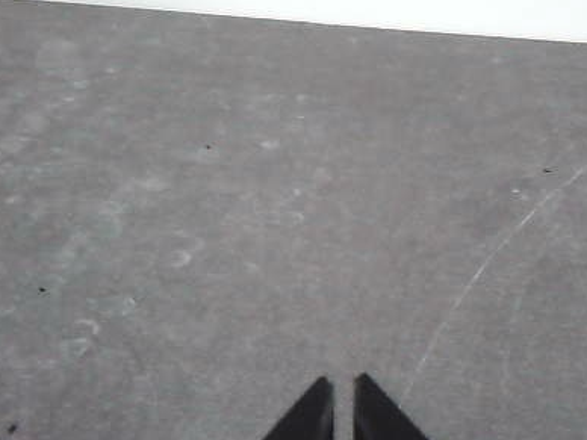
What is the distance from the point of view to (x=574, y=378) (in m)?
0.289

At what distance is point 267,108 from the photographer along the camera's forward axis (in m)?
0.517

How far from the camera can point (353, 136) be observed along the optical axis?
483mm

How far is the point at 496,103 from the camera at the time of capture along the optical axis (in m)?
0.545

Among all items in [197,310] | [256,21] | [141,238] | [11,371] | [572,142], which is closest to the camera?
[11,371]

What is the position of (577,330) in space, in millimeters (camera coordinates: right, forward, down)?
(135, 317, 53)

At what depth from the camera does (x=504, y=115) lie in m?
0.525

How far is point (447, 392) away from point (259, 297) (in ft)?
0.330

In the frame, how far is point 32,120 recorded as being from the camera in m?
0.480

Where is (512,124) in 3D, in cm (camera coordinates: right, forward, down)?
(16.7, 51.2, -7.3)

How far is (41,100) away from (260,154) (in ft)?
0.568

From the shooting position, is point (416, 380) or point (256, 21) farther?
point (256, 21)

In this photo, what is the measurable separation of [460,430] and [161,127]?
30.5 cm

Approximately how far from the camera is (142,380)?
0.282 meters

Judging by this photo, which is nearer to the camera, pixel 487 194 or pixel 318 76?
pixel 487 194

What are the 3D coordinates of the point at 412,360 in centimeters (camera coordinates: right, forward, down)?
(5.2, 29.6, 6.2)

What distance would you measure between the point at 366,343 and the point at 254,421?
66 millimetres

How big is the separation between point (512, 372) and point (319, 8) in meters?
0.478

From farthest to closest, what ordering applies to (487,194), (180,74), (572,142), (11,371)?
(180,74) → (572,142) → (487,194) → (11,371)

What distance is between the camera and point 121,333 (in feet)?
1.001

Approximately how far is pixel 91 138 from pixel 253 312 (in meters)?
0.204

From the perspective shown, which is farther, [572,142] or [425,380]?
[572,142]

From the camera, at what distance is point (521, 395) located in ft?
0.921
